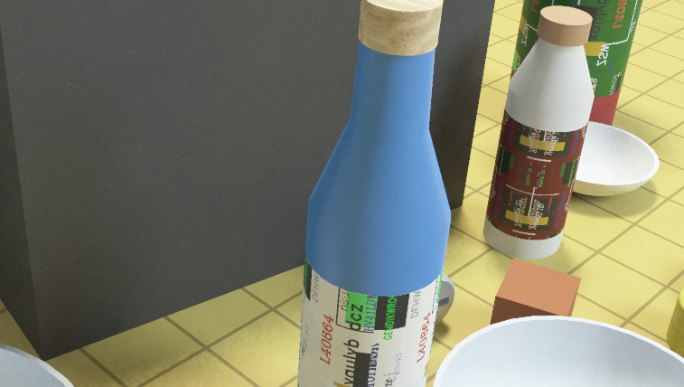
Measure the point at (x=569, y=217) to the bottle at (x=378, y=224), straight line. A rough figure will do.

32cm

how far away is the bottle at (x=378, y=224) from the camera in this shot
A rough figure will do.

38cm

So how far away from us is the point at (x=265, y=68) in this picture? A rough figure will do.

51cm

